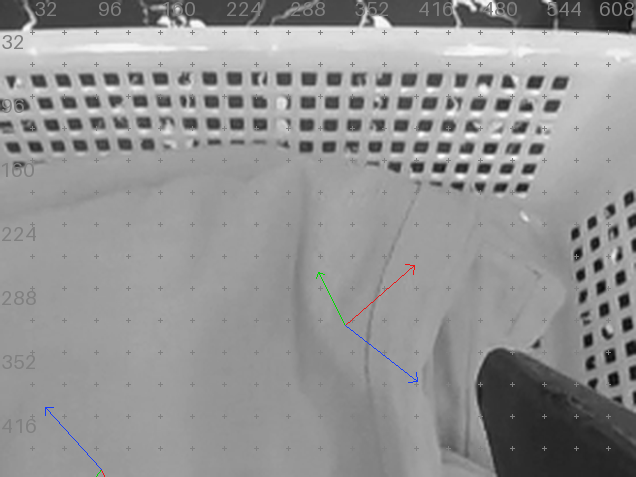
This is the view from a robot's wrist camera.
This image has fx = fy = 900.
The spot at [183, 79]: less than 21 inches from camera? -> yes
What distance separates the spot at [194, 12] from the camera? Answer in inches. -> The camera is 19.5 inches from the spot at [194, 12].
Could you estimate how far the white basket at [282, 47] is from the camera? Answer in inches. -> That's 14.2 inches.
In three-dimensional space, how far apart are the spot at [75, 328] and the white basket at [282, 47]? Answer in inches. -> About 5.5 inches apart.
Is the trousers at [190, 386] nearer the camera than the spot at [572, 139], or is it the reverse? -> Pretty sure it's the trousers at [190, 386].
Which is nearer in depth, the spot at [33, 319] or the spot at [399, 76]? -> That would be the spot at [33, 319].
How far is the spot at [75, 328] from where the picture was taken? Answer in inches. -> Roughly 11.9 inches from the viewpoint.
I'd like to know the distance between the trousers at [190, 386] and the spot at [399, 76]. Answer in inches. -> About 6.0 inches apart.
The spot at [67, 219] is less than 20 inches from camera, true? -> yes
